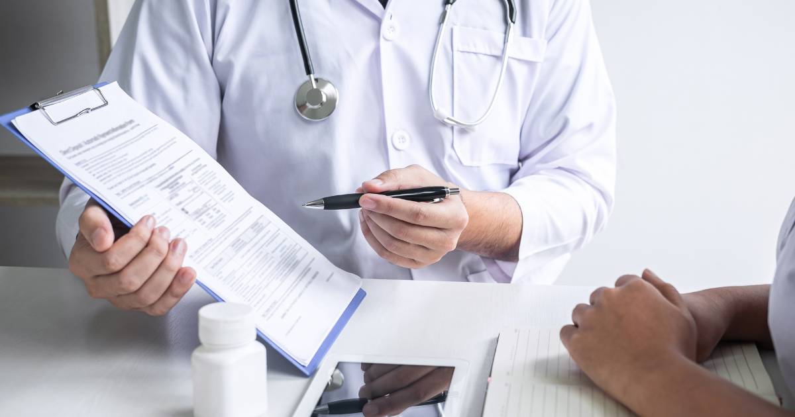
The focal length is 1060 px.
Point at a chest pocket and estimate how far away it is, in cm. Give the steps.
Location: (481, 91)
Edge pixels: (484, 164), (497, 32)
Span in the image = sqrt((497 - 484)**2 + (164 - 32)**2) = 133 px
True span ~ 14.5 cm
Depth = focal length * true span / span in the image = 1060 * 14.5 / 133 = 115.6 cm
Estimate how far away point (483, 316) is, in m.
0.93
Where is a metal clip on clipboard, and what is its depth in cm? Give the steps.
Location: (65, 98)
Edge pixels: (31, 108), (104, 96)
Span in the image = sqrt((104 - 31)**2 + (108 - 96)**2) = 74 px
True span ~ 5.9 cm
Depth = focal length * true span / span in the image = 1060 * 5.9 / 74 = 84.5 cm
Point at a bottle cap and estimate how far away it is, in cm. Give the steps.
Location: (226, 324)
Edge pixels: (199, 325), (254, 324)
Span in the image = sqrt((254 - 199)**2 + (325 - 324)**2) = 55 px
True span ~ 3.8 cm
Depth = focal length * true span / span in the image = 1060 * 3.8 / 55 = 73.2 cm
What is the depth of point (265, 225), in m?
0.94
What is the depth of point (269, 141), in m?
1.11
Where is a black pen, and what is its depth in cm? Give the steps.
Location: (396, 194)
Edge pixels: (303, 206), (460, 191)
Span in the image = sqrt((460 - 303)**2 + (206 - 191)**2) = 158 px
True span ~ 13.8 cm
Depth = focal length * true span / span in the image = 1060 * 13.8 / 158 = 92.6 cm
